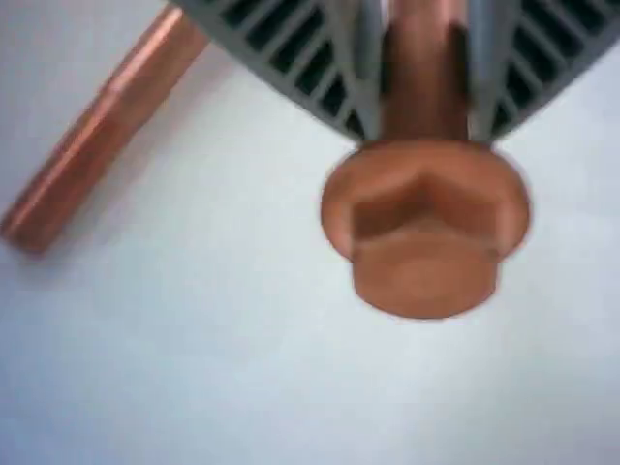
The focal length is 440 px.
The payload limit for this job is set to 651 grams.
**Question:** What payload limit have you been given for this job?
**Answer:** The payload limit is 651 grams.

**Question:** Estimate the camera's range to the spot at pixel column 108, row 87. Give it in millimeters.
**Answer:** 165 mm

**Question:** Is the spot at pixel column 260, row 85 in excess of 300 mm from the lens? True or false?
**Answer:** false

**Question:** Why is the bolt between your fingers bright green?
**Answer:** It isn't green; it's copper-coloured.

**Question:** From the viewpoint of this shot, is the spot at column 101, row 132 under 90 mm away? True or false?
**Answer:** false

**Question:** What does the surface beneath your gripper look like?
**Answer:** It's a plain, whitish surface.

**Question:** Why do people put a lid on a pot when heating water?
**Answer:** A lid keeps the heat in, so the water boils sooner.

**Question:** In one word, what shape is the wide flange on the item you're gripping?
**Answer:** Round

